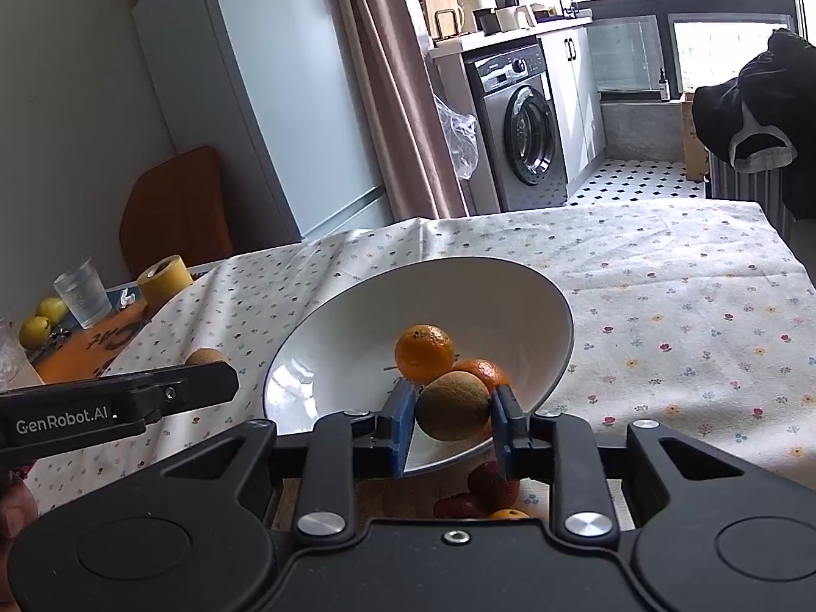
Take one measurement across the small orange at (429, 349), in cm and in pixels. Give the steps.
Physical size ≈ 3.9 cm
Endpoints: (398, 368), (449, 337)
Size in the image = √((449 - 398)² + (368 - 337)²) = 60 px
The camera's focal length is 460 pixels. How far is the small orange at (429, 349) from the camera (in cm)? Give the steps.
Depth = focal length × physical size / size in the image = 460 × 3.9 / 60 = 29.9 cm
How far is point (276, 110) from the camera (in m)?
0.969
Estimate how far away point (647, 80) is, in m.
2.398
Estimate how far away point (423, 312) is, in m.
0.355
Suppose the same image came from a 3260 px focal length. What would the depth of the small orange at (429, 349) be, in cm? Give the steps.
Depth = focal length × physical size / size in the image = 3260 × 3.9 / 60 = 211.9 cm
